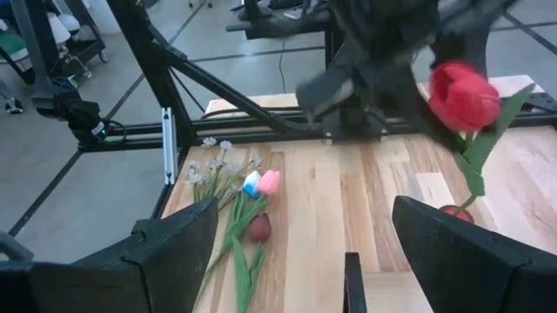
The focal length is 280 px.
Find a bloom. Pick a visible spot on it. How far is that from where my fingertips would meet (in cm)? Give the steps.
Where the fingertips would meet: at (306, 206), depth ≈ 10.9 cm
Bloom: at (460, 94), depth ≈ 18.2 cm
Ahead = object depth − fingertip depth = 18.2 − 10.9 = 7.3 cm
Right of the fingertips ≈ 10.8 cm
Down from the fingertips ≈ -6.0 cm
Total distance = √(ahead² + right² + down²) = √(7.3² + 10.8² + (-6.0)²) = 14.4 cm
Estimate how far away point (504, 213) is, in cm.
41.8
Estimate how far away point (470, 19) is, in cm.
19.1
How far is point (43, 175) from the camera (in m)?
1.973
